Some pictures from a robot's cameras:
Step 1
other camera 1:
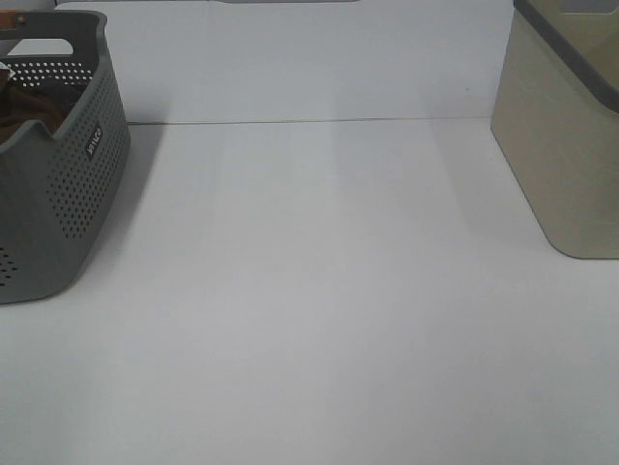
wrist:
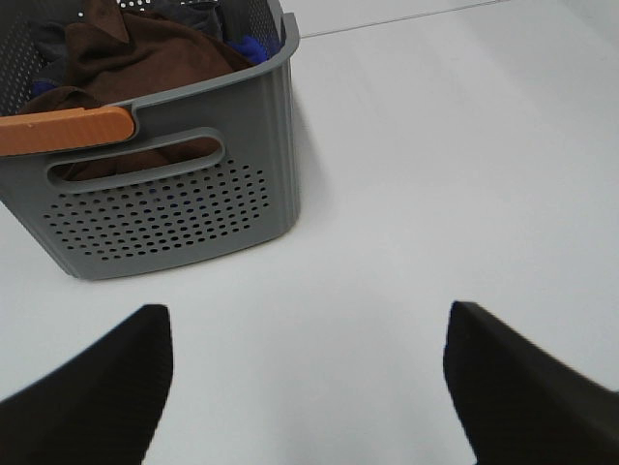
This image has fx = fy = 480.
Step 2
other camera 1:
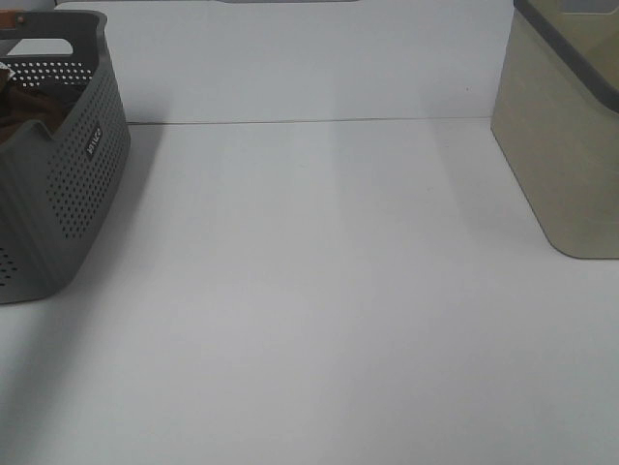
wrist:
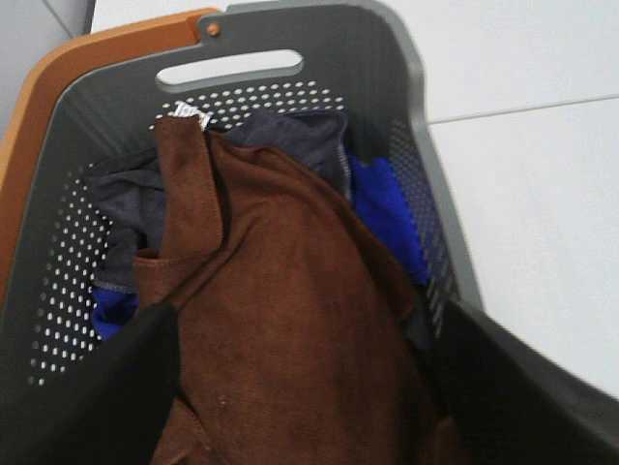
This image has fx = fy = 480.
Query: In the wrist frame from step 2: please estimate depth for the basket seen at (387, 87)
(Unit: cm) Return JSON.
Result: {"answer_cm": 34.8}
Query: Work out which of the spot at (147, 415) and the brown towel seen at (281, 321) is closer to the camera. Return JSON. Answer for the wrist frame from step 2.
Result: {"answer": "spot at (147, 415)"}
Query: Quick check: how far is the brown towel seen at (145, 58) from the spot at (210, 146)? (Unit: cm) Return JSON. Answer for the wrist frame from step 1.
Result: {"answer_cm": 23.5}
